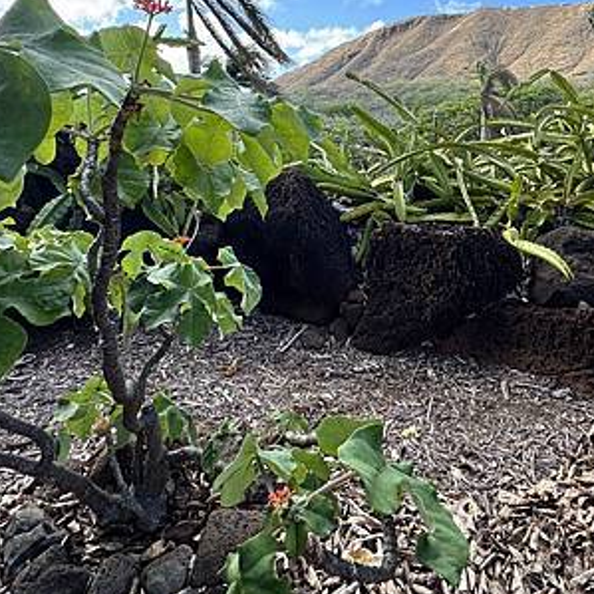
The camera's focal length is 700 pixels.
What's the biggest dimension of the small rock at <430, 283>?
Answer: Approximately 56 cm
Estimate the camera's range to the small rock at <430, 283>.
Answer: Approximately 219 cm
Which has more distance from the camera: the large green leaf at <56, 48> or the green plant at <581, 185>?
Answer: The green plant
